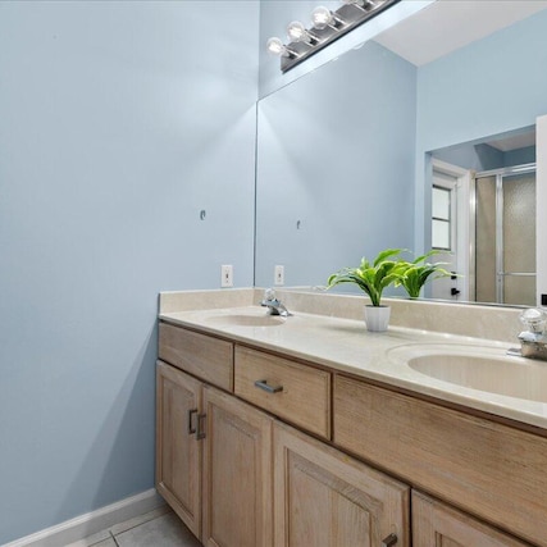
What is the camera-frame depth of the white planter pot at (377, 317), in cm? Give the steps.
Edges: (377, 306), (377, 332)
True size across the line of sight ≈ 8.6 cm
Size in the image = 332 − 306 = 26 px
Focal length ≈ 380 px
Depth = focal length × true size ÷ size in the image = 380 × 8.6 ÷ 26 = 125.7 cm
